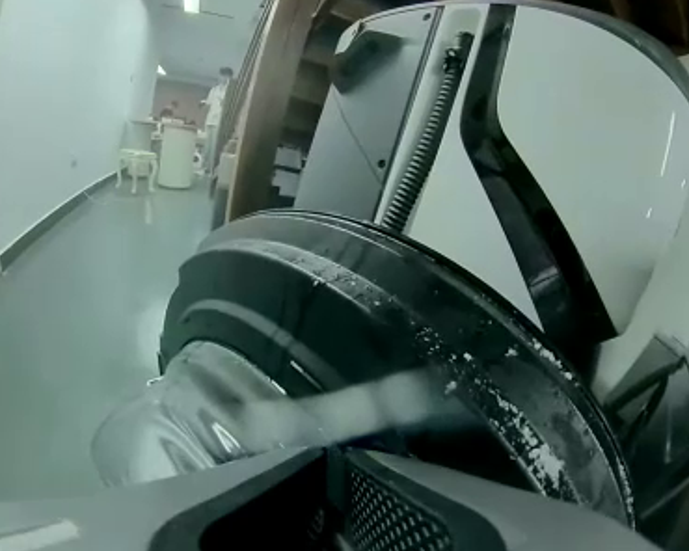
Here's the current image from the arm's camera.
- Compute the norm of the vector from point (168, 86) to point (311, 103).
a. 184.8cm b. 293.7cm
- b
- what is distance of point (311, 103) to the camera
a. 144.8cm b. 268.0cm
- a
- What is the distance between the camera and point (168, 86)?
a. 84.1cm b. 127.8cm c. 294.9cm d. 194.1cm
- c
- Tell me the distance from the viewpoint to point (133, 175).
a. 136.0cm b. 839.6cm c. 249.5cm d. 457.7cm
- c
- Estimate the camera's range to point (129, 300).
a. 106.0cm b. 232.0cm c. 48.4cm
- a
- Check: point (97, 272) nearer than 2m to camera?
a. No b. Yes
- b
